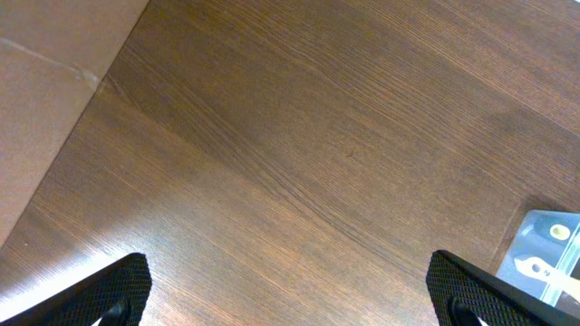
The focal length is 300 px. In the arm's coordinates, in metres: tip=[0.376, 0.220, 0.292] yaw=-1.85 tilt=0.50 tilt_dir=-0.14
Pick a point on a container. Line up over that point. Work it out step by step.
Container: at (548, 258)
Spot straight below the gripper: (307, 198)
Gap right in the picture: about 0.310 m
Gap up in the picture: about -0.072 m
Picture right, in the arm's axes = (cos(yaw), sin(yaw)) = (cos(-1.85), sin(-1.85)) = (-0.276, -0.961)
Picture up, in the arm's axes = (-sin(yaw), cos(yaw)) = (0.961, -0.276)
Move = gap right * picture right + gap up * picture up = 0.310 * (-0.276, -0.961) + (-0.072) * (0.961, -0.276) = (-0.155, -0.278) m
Target = tip + move = (0.376, 0.220) + (-0.155, -0.278) = (0.221, -0.058) m
Length of the move = sqrt((-0.155)^2 + (-0.278)^2) = 0.318 m
Lined up before moving (within 0.02 m)? 0.318 >= 0.02, so no
